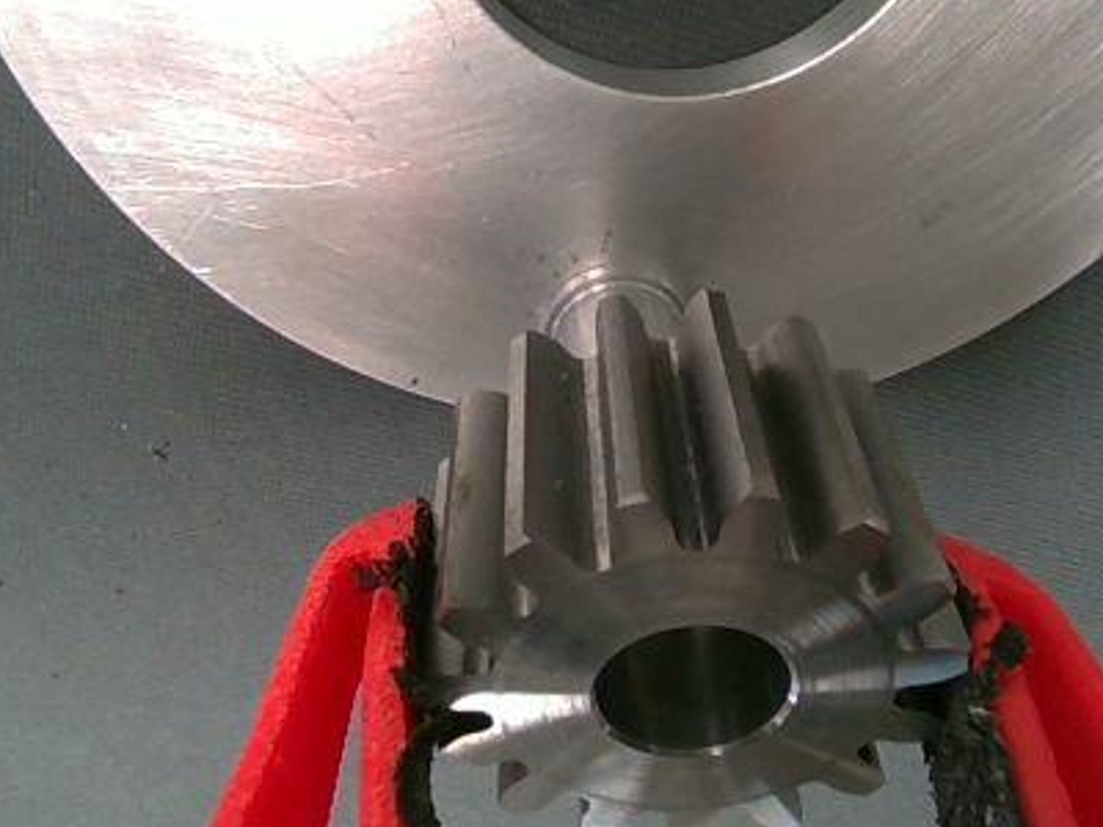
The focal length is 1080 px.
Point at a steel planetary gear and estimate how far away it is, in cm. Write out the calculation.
Position in the image: (699, 583)
Endpoints: (438, 575), (945, 560)
Apparent span = √((945 − 438)² + (575 − 560)²) = 507 px
Real span ≈ 3.6 cm
Depth = focal length × real span / apparent span = 1080 × 3.6 / 507 = 7.7 cm
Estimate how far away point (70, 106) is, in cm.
10.6
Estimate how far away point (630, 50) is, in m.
0.110
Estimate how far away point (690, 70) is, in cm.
11.2
